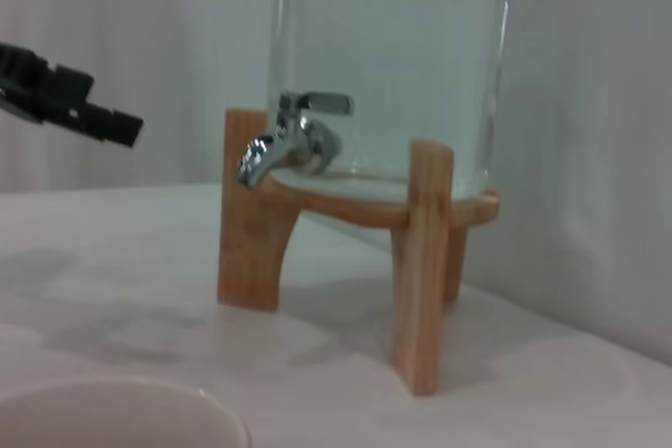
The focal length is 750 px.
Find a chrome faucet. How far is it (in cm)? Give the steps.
Pixel: (301, 144)
Edge pixels: (275, 127), (330, 163)
Span in the image = √((330 - 275)² + (163 - 127)²) = 66 px
Real span ≈ 3.8 cm
Depth = focal length × real span / span in the image = 750 × 3.8 / 66 = 43.2 cm
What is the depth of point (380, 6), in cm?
41.7
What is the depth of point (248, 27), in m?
0.85
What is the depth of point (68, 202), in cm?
81.9
